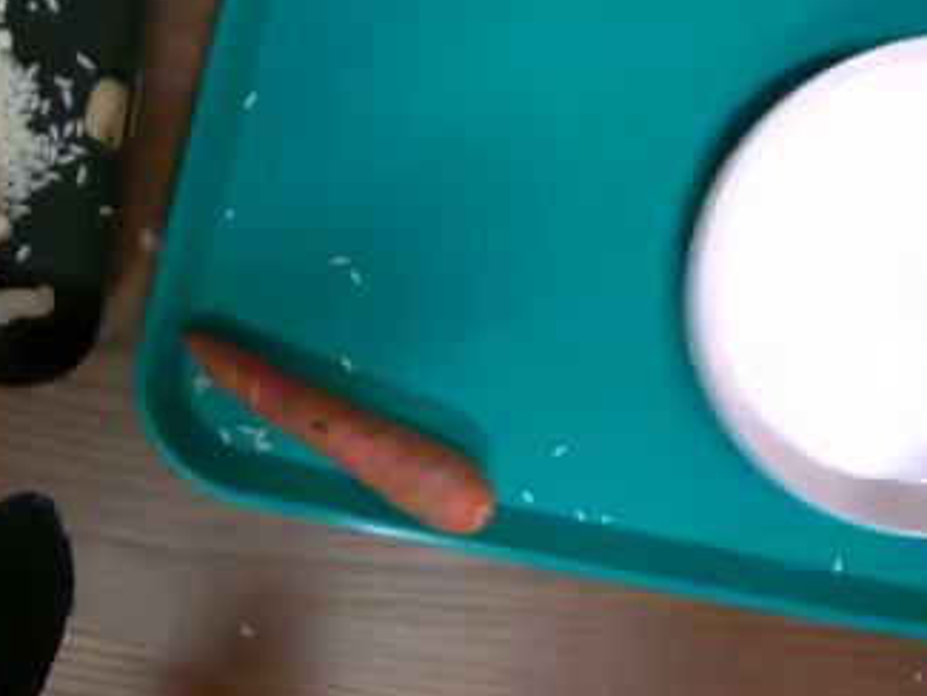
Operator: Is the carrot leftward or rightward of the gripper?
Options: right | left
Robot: left
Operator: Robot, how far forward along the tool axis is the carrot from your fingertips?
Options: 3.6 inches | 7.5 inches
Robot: 7.5 inches
